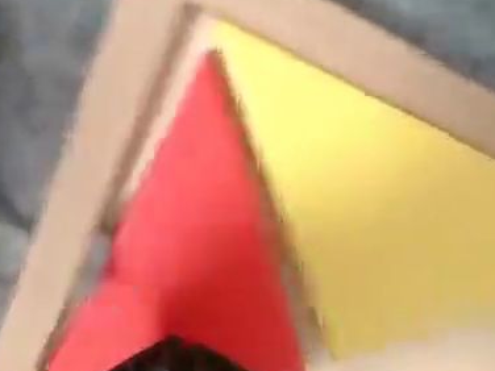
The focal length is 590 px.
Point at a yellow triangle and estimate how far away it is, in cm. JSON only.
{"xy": [417, 234], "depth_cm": 11.0}
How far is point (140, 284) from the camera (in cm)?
12.2
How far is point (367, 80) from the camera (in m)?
0.102
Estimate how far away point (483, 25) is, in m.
0.105
